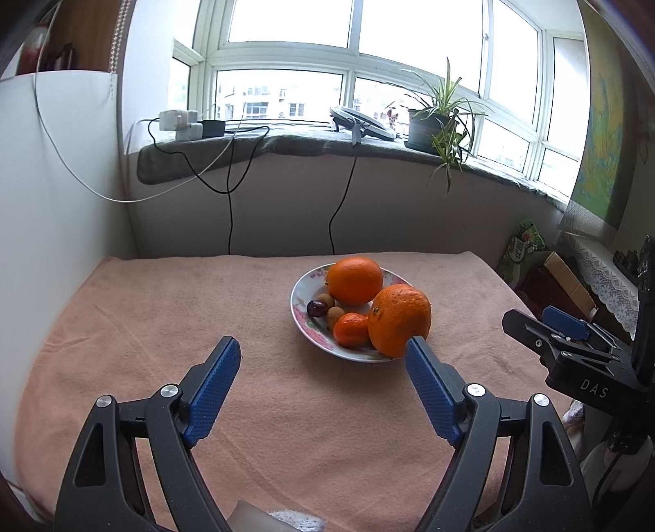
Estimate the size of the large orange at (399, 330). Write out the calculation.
Real size ≈ 7.0 cm
Endpoints: (399, 284), (399, 357)
Size in the image = 357 - 284 = 73 px
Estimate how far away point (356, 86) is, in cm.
102.3
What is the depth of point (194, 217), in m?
0.500
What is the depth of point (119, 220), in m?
0.424
